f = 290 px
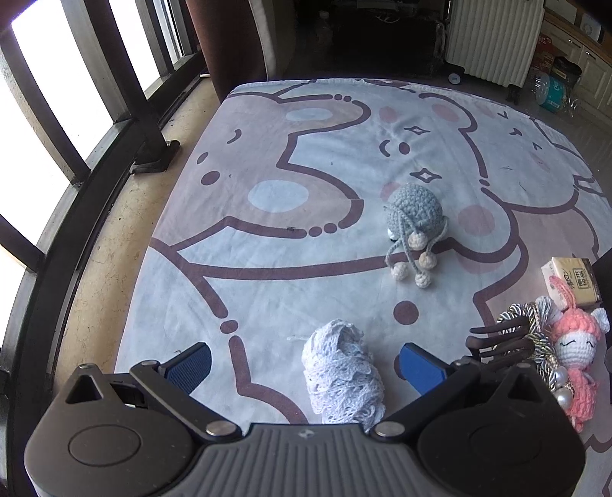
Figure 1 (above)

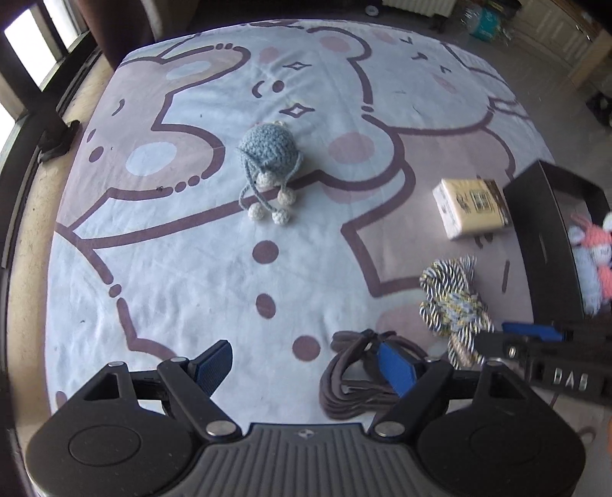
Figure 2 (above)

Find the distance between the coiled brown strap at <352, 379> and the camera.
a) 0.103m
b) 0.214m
b)

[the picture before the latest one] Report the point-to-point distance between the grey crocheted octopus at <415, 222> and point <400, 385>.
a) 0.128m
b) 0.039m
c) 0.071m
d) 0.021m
a)

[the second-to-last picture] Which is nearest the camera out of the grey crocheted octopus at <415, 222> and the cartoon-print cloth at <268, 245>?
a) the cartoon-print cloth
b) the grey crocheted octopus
b)

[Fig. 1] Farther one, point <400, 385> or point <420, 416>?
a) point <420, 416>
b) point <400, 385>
b)

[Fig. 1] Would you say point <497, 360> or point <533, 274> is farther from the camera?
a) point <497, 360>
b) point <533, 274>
b)

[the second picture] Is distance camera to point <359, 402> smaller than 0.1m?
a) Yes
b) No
b)

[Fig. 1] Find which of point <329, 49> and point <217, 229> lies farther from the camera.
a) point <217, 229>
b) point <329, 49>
b)

